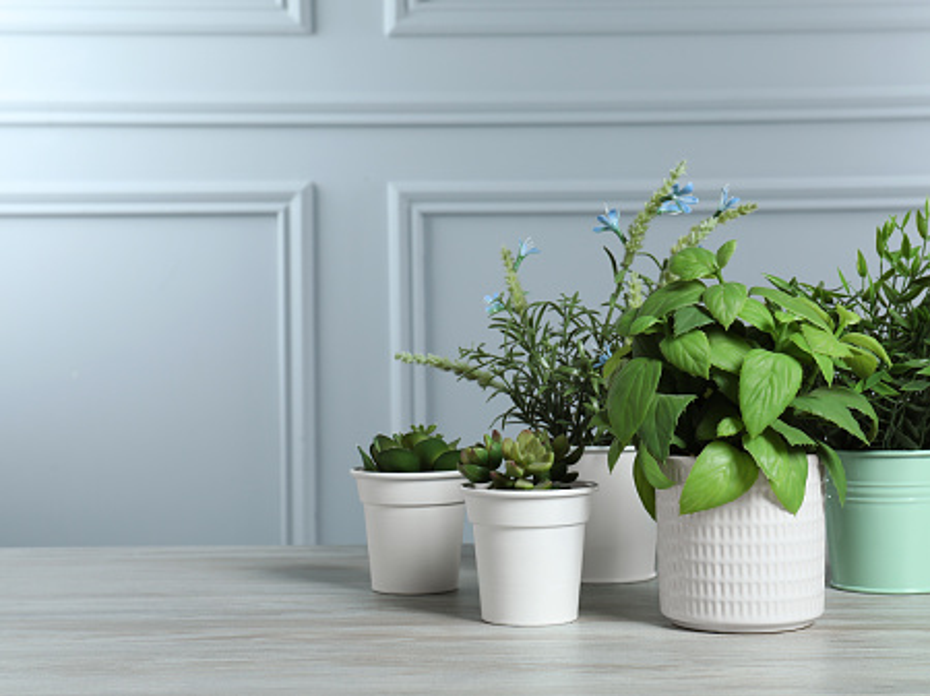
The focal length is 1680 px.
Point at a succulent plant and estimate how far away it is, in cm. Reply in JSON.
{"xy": [517, 461], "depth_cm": 120.5}
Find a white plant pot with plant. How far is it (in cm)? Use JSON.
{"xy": [734, 436], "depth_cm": 117.4}
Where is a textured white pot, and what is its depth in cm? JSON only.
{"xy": [740, 558], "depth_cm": 117.2}
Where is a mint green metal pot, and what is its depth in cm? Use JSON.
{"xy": [895, 521], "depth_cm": 130.3}
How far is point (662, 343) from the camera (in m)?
1.167
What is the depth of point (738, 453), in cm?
116.4
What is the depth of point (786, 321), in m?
1.169
